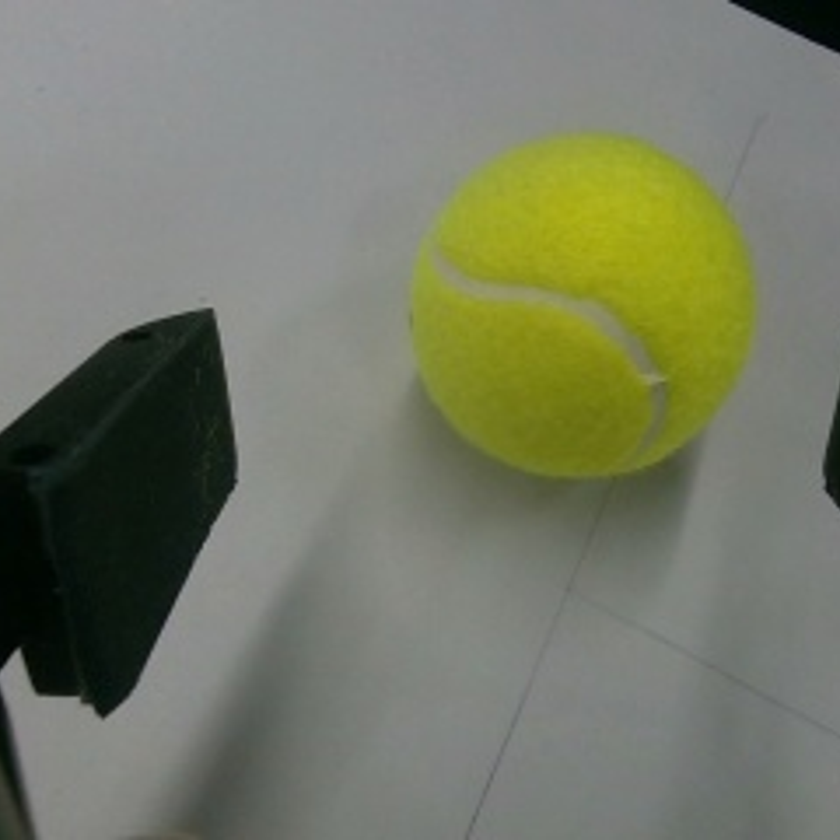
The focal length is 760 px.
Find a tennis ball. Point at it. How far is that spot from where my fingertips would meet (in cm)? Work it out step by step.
Where the fingertips would meet: at (515, 387), depth: about 10.8 cm
Tennis ball: at (582, 292), depth: about 12.1 cm
Forward = object depth - fingertip depth = 12.1 - 10.8 = 1.3 cm
Right of the fingertips: about 1.1 cm
Down from the fingertips: about -1.6 cm
Distance = sqrt(forward^2 + right^2 + down^2) = sqrt(1.3^2 + 1.1^2 + (-1.6)^2) = 2.3 cm
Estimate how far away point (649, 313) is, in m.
0.122
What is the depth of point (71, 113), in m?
0.190
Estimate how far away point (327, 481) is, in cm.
15.9
